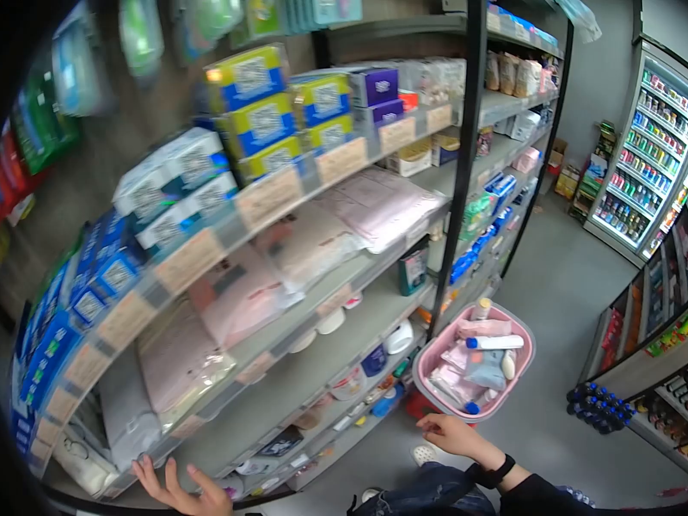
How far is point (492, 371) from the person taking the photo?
665 millimetres

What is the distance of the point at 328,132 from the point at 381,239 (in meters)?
0.196

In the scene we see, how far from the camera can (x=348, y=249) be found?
1.230ft

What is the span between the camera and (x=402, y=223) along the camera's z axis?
1.287ft

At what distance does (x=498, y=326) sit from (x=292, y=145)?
2.876ft

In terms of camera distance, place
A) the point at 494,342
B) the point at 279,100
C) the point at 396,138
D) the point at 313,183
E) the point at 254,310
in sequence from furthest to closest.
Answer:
the point at 494,342 → the point at 254,310 → the point at 396,138 → the point at 313,183 → the point at 279,100

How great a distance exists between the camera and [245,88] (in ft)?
0.492

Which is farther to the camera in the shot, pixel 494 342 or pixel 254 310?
pixel 494 342

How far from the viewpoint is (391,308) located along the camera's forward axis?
1.875 feet

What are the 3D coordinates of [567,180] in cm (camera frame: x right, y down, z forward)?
(239.3, -90.3, 203.2)

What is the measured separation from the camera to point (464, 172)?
0.370m

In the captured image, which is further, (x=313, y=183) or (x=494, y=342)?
(x=494, y=342)

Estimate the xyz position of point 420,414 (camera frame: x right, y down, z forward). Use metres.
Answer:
(0.358, 0.783, 1.116)

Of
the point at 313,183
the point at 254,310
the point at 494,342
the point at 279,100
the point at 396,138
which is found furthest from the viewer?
the point at 494,342

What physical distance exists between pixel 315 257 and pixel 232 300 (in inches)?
5.01

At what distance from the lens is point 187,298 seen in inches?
13.66

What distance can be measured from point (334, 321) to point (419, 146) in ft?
1.349

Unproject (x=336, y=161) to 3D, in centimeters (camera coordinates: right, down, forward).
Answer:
(-0.8, -8.7, 22.9)

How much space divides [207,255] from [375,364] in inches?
24.29

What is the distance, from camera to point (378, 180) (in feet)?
1.579

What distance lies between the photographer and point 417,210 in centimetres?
40.7

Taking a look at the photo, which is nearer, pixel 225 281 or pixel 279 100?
pixel 279 100

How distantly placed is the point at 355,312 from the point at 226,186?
440 millimetres
